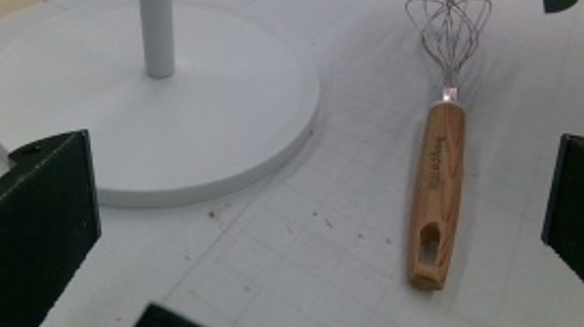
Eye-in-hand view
1. How much is the width of the wooden handle?
Somewhere near 0.022 m.
2. What's the spatial distance between the whisk at <449, 18> and the wooden handle at <440, 173>?
They're about 0.235 m apart.
3. Tell me which of the whisk and the wooden handle is more distant from the lens.
The whisk, it's more distant.
